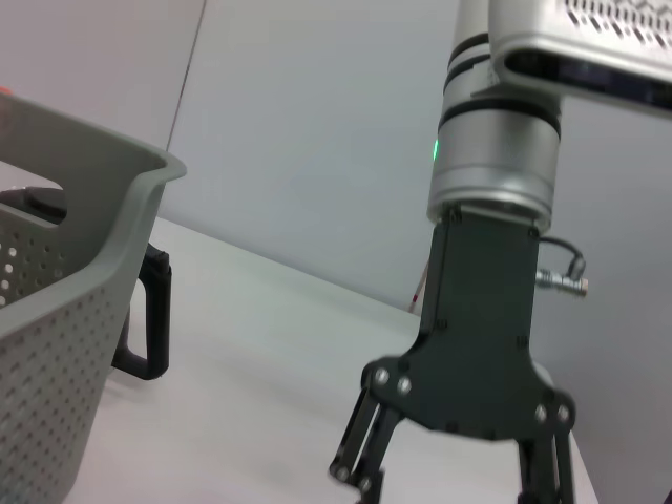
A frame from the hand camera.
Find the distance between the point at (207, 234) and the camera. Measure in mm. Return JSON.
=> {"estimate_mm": 883}
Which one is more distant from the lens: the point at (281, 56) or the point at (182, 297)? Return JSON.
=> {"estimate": "point at (281, 56)"}
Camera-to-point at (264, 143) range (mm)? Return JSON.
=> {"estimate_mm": 840}
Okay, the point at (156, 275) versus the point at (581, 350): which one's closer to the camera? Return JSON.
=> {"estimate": "point at (156, 275)"}
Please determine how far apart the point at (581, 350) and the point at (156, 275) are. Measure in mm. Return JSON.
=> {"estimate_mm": 595}
